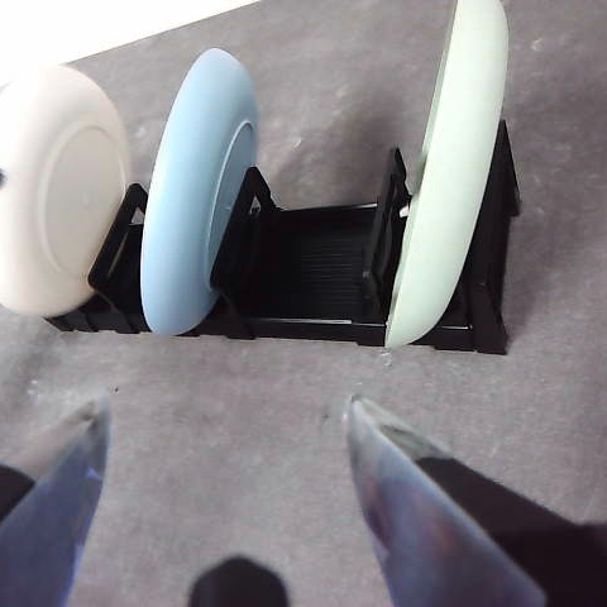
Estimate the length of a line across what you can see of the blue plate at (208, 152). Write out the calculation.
Actual size ≈ 17.7 cm
Edge pixels: (158, 331), (234, 58)
Size in the image = √((234 − 158)² + (331 − 58)²) = 283 px
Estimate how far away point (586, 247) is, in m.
0.355
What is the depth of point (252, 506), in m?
0.371
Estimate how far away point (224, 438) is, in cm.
40.7
